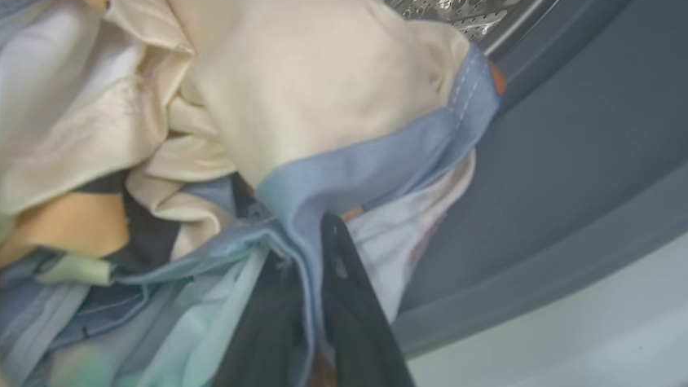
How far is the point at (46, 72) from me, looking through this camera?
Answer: approx. 3.3 inches
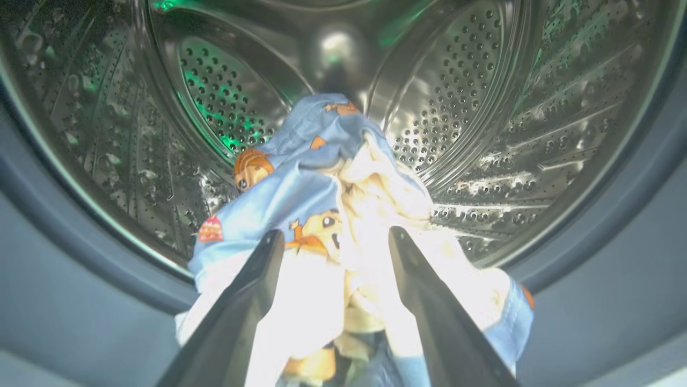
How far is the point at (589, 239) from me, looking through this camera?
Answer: approx. 5.5 inches
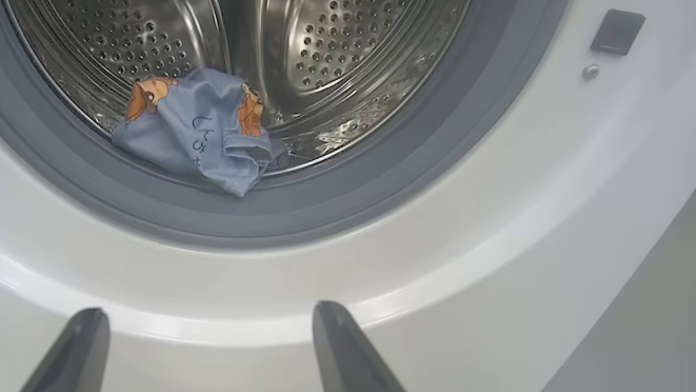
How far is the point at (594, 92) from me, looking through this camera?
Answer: approx. 13.0 inches
